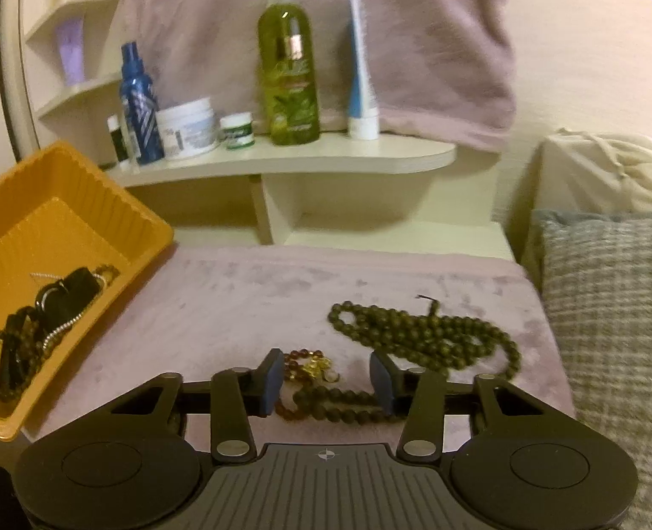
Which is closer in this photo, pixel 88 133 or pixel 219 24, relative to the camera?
pixel 219 24

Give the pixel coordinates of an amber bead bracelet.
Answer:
(303,365)

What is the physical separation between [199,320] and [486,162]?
305mm

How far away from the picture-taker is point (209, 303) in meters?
0.25

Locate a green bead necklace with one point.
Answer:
(429, 335)

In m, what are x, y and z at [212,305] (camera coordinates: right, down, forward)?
(-0.092, 0.032, 0.243)

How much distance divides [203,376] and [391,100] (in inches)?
10.78

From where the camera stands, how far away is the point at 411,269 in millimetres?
259

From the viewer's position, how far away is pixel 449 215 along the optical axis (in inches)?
12.86

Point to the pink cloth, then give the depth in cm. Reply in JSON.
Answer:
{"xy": [250, 292], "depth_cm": 25.2}

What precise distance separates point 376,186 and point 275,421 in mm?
256

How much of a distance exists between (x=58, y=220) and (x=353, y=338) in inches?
14.01

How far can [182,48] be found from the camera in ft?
0.85

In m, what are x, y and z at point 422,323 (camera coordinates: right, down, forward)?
(0.059, 0.035, 0.184)

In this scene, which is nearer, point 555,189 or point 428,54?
point 428,54

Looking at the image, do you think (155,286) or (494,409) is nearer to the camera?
(494,409)

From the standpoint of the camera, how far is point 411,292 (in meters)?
0.24

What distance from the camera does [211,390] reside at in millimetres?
78

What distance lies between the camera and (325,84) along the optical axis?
0.26 metres

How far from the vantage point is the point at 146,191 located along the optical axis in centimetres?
36.8
